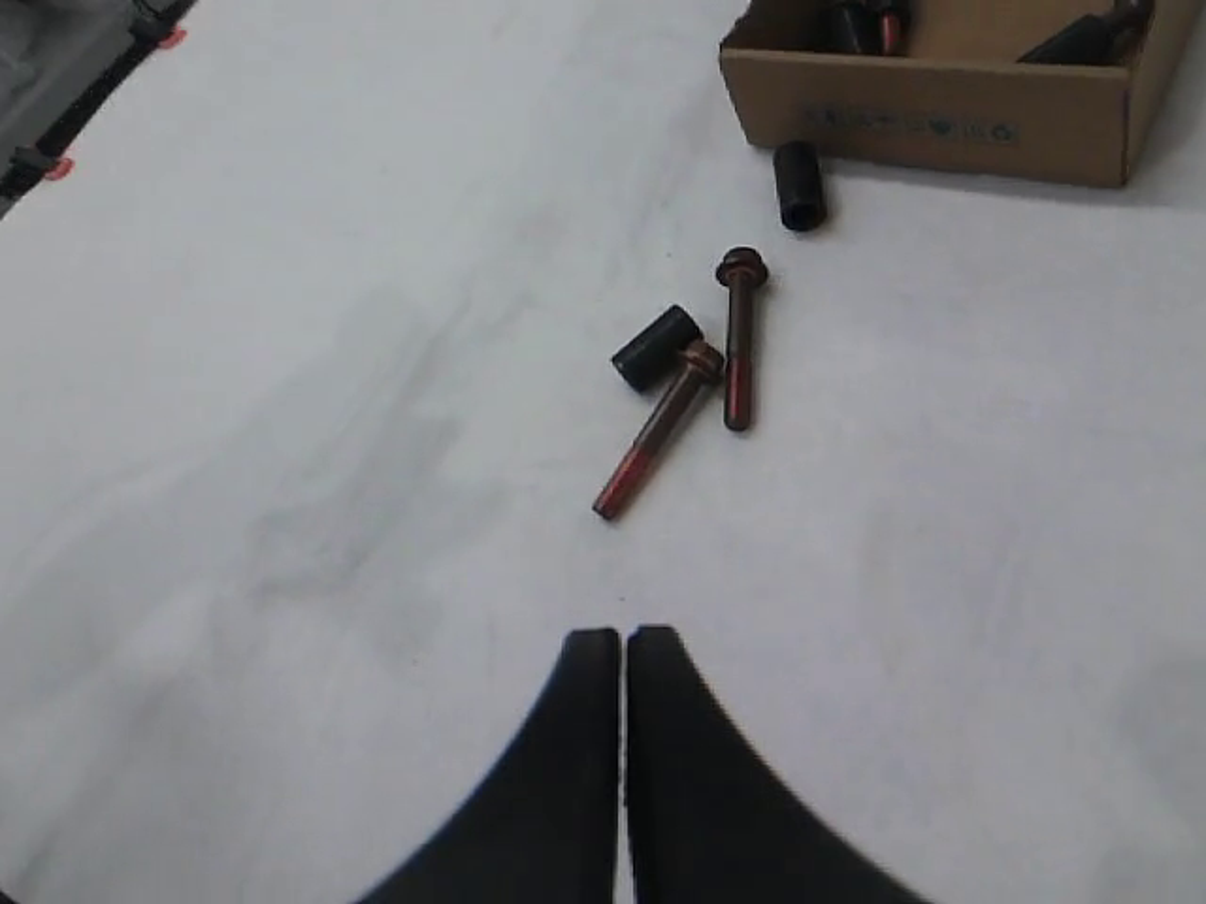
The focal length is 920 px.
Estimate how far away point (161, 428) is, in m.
0.453
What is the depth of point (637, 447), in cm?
33.3
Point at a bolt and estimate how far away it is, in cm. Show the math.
Position in the image: (701, 371)
Edges: (612, 519), (711, 348)
Size in the image = sqrt((711 - 612)^2 + (519 - 348)^2) = 198 px
Physical size ≈ 7.2 cm
Depth = focal length * physical size / size in the image = 920 * 7.2 / 198 = 33.5 cm
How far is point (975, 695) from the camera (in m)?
0.261
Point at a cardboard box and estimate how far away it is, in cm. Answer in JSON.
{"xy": [952, 104], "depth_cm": 32.4}
